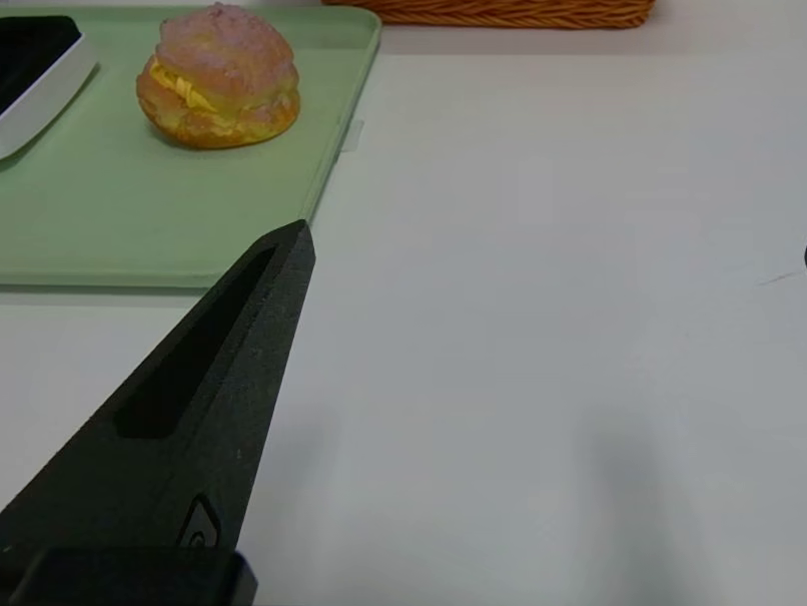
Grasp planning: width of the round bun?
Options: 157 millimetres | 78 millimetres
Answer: 78 millimetres
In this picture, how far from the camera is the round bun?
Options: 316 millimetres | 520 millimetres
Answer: 316 millimetres
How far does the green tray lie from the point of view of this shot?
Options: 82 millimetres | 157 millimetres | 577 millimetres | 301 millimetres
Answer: 301 millimetres
